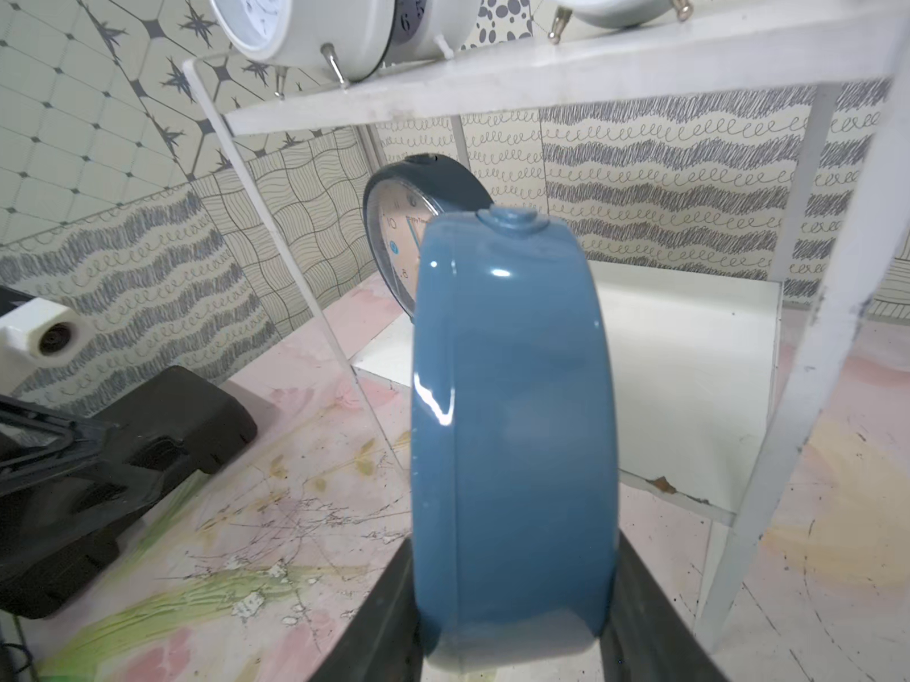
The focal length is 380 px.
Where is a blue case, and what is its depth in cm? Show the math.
Pixel: (514, 474)
Opposite edges: (412, 440), (615, 435)
Size in pixels = sqrt((615 - 412)^2 + (440 - 435)^2) = 203 px
Real size ≈ 3.7 cm
Depth = focal length * real size / size in pixels = 380 * 3.7 / 203 = 6.9 cm
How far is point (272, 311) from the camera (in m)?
0.701
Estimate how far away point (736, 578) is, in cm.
19.3
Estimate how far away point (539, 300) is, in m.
0.077
